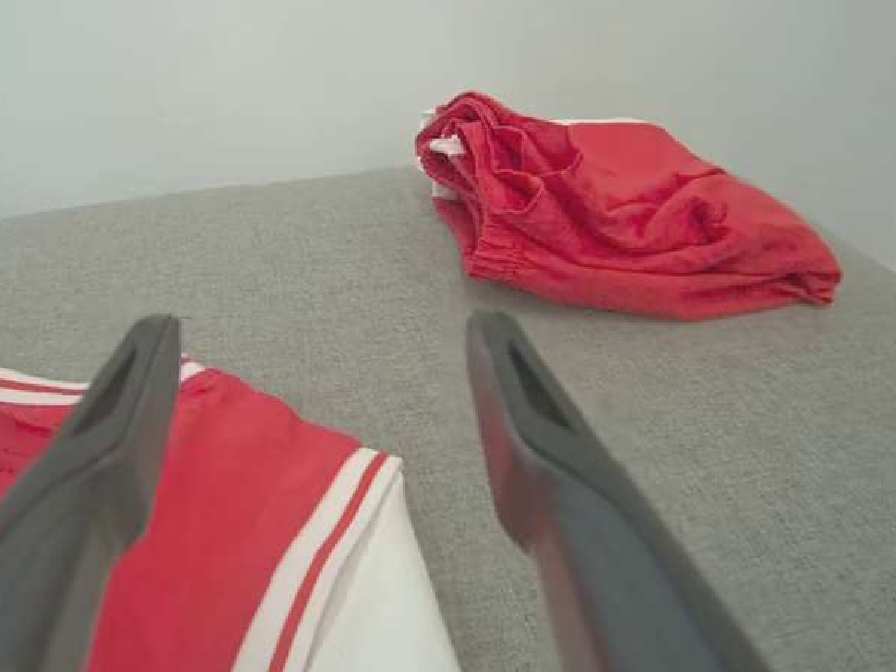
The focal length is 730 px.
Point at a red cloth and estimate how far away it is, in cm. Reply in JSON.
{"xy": [594, 217], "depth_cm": 27.2}
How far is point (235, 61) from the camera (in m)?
0.537
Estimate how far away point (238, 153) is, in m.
0.572
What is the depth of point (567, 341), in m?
0.277
